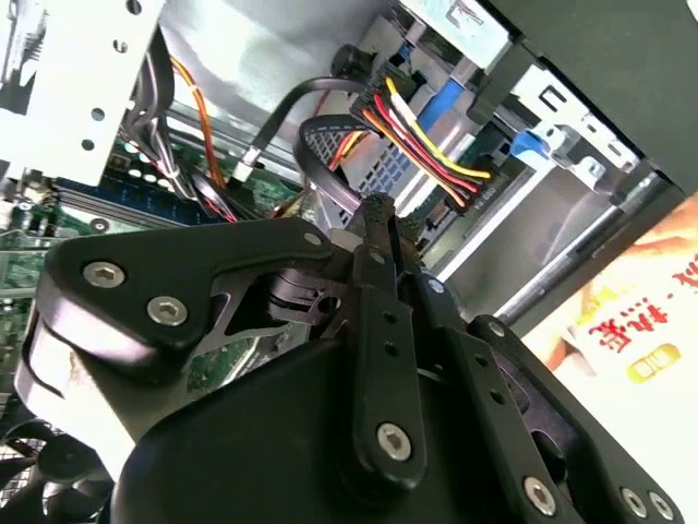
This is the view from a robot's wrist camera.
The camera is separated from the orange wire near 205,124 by 10.0 in.
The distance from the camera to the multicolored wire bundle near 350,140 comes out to 9.5 in.
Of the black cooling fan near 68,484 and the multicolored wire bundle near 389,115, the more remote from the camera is the black cooling fan.
